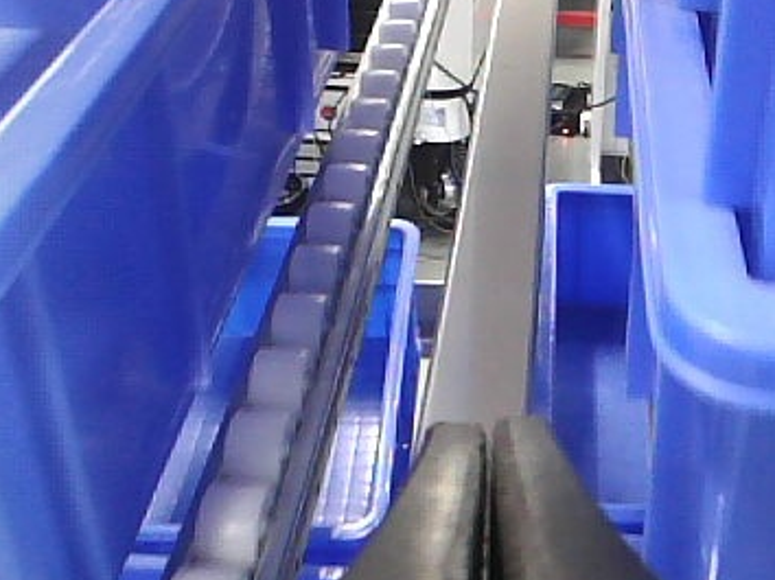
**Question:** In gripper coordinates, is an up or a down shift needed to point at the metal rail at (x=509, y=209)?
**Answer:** Move the gripper down.

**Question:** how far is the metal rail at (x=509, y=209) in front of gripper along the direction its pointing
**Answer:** That'd be 14.8 inches.

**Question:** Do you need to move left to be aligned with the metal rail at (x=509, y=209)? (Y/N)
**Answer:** N

